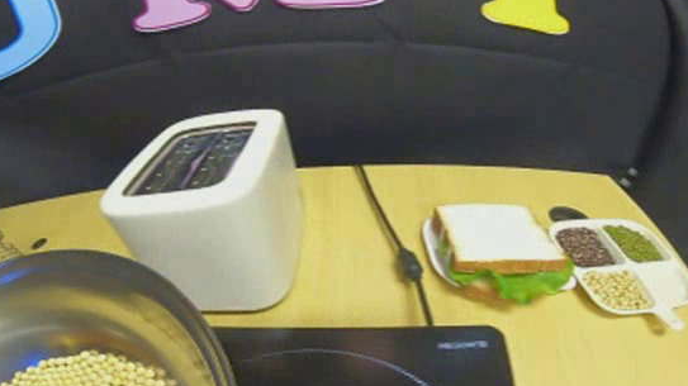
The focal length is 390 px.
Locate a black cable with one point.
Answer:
(402,251)

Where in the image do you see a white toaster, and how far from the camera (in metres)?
[209,208], 0.241 metres

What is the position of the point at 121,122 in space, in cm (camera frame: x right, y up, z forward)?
(-40.0, 19.2, 62.8)

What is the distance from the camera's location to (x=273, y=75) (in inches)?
23.60

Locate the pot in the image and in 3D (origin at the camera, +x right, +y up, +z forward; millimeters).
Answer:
[28,319], at (-203, -72, 171)

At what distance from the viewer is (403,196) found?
17.65 inches

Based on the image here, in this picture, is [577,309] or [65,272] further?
[577,309]

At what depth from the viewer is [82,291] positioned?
0.581 feet

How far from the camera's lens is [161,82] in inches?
23.44

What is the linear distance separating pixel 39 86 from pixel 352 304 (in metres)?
0.751

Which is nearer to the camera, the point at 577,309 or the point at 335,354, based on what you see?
the point at 335,354

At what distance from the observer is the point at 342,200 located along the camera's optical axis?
1.459ft

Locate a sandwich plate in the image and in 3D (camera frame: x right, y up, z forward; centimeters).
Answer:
(497, 251), at (12.8, -4.6, 29.9)

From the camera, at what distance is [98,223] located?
18.31 inches

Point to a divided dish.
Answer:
[622,270]

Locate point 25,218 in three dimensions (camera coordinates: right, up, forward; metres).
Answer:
(-0.568, 0.011, 0.521)

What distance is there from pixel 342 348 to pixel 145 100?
61.7 centimetres

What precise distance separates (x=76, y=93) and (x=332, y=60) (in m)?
0.471

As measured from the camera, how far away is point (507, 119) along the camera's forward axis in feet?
2.076

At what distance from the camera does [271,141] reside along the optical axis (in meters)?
0.305

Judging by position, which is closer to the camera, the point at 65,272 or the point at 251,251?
the point at 65,272

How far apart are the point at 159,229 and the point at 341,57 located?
17.99 inches
